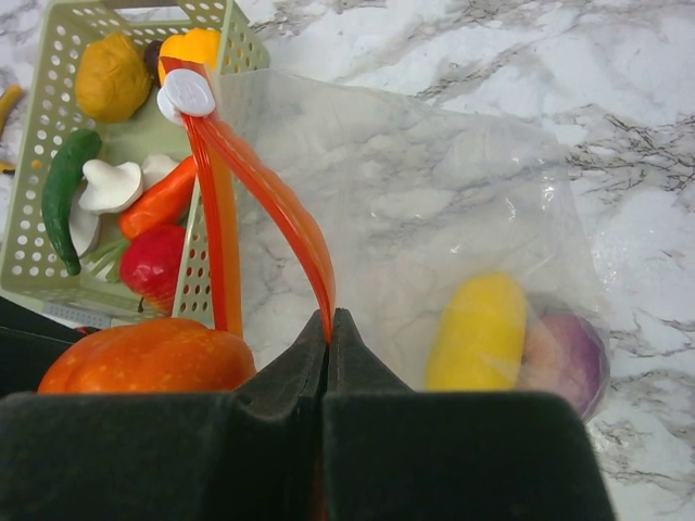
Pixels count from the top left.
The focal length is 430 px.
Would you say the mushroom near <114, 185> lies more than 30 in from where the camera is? No.
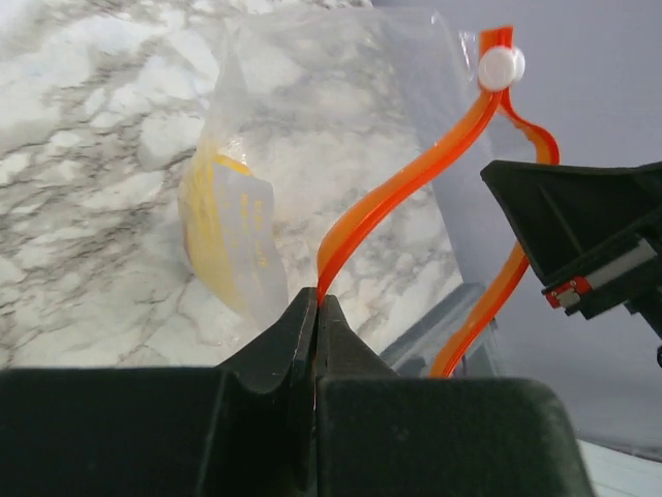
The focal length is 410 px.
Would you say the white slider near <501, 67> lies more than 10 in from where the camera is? No.
